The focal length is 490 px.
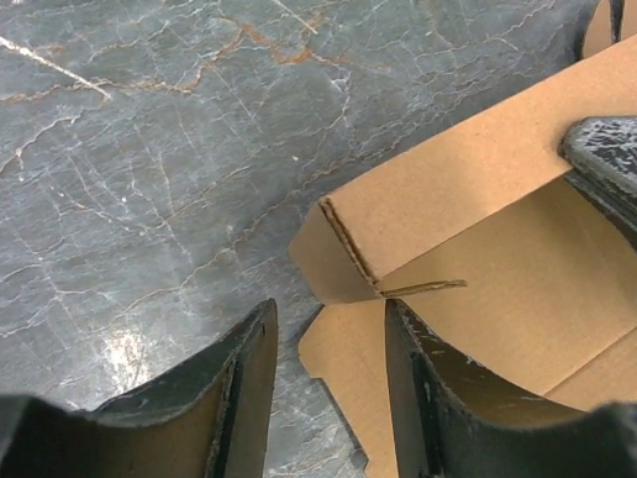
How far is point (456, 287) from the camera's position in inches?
7.94

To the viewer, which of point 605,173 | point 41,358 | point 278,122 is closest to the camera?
point 605,173

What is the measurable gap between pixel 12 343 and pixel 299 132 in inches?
5.26

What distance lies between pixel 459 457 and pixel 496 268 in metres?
0.16

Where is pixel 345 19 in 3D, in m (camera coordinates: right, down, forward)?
(0.012, -0.097, 0.215)

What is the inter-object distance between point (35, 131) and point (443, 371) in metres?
0.17

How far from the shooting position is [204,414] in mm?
70

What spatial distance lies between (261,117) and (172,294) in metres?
0.08

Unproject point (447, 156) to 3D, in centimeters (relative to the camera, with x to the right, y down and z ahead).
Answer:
(3.3, -2.1, 12.4)

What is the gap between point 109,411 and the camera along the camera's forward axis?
71mm

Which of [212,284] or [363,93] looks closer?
[212,284]

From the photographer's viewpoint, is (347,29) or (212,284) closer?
(212,284)

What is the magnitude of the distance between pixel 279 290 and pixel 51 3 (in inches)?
5.67

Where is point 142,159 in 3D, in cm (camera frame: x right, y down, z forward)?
(-6.8, -3.1, 19.2)

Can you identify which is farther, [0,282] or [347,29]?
[347,29]

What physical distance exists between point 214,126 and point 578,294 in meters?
0.17

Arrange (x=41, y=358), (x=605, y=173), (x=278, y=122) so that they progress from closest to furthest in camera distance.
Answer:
1. (x=605, y=173)
2. (x=41, y=358)
3. (x=278, y=122)

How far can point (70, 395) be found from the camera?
0.18 m

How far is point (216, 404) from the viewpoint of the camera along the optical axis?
77mm

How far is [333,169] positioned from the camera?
204 mm

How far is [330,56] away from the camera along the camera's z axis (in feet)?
0.69

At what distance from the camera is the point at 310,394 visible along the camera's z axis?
19.0cm

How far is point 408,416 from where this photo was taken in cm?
10.5
